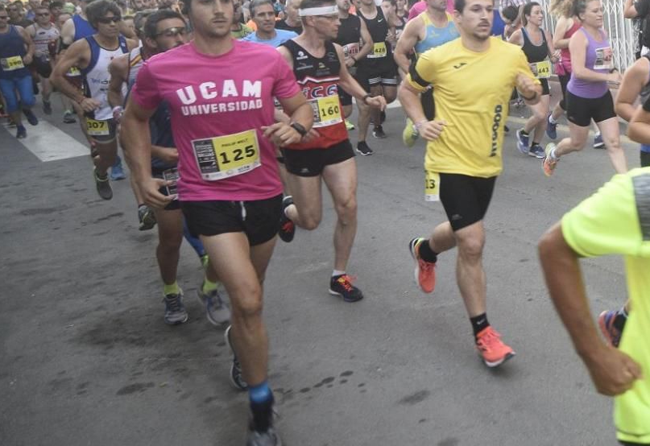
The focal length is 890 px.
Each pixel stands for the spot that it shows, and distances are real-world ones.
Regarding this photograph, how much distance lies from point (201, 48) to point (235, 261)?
3.06 ft

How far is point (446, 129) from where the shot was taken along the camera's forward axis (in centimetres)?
460

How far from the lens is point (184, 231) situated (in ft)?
18.4

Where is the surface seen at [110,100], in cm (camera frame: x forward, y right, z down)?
(622, -149, -85)

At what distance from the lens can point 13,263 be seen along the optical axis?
7455 mm

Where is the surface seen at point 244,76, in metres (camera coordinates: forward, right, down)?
(3.84, -0.35, -0.63)

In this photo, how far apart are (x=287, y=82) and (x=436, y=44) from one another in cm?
441

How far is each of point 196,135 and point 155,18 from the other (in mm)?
1685

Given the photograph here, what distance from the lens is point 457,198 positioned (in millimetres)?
4516

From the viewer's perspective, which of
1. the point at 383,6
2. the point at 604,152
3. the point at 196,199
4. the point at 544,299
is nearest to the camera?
the point at 196,199

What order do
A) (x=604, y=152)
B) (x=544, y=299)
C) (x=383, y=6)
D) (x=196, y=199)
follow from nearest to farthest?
(x=196, y=199) → (x=544, y=299) → (x=604, y=152) → (x=383, y=6)

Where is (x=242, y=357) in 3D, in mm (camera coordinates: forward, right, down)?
(3770, -351, 568)

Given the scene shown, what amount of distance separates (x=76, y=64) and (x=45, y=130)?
24.1ft

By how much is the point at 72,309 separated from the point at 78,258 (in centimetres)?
137

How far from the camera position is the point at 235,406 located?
4.35m

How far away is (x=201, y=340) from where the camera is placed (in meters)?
5.29

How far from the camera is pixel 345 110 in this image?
8.02m

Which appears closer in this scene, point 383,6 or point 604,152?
point 604,152

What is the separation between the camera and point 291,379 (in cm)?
457

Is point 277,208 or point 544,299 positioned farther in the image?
point 544,299

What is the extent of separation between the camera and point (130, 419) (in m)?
4.34

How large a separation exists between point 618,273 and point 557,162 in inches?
125

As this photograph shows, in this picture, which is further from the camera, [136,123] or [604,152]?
[604,152]
